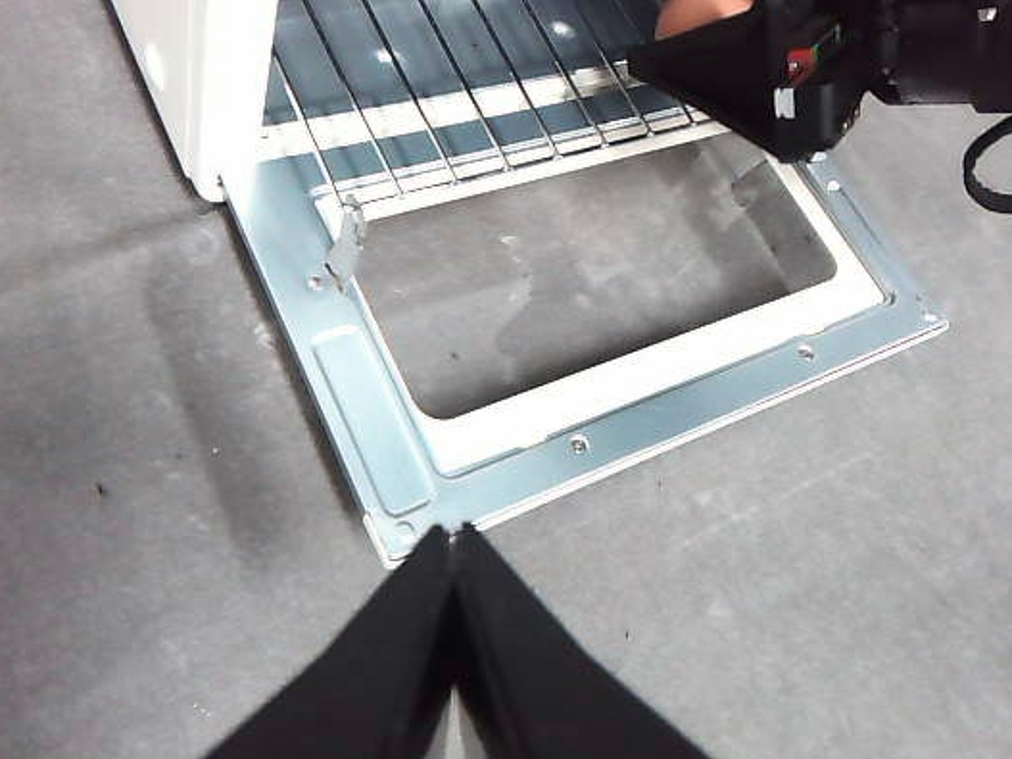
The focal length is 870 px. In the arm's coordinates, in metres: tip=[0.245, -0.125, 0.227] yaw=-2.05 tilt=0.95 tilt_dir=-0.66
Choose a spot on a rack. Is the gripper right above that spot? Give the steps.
Rack: pixel (461, 10)
Going straight down, the gripper lands at: (308, 753)
Error right in the picture ≈ 0.045 m
Error up in the picture ≈ 0.342 m
Picture right, in the arm's axes = (cos(yaw), sin(yaw)) = (cos(-2.05), sin(-2.05)) = (-0.461, -0.887)
Picture up, in the arm's axes = (-sin(yaw), cos(yaw)) = (0.887, -0.461)
Move = error right × picture right + error up × picture up = 0.045 × (-0.461, -0.887) + 0.342 × (0.887, -0.461) = (0.283, -0.198) m
Goal = tip + move = (0.245, -0.125) + (0.283, -0.198) = (0.528, -0.323) m
Distance to move = √(0.283² + (-0.198)²) = 0.345 m
Lined up (within 0.02 m)? 0.345 ≥ 0.02, so no
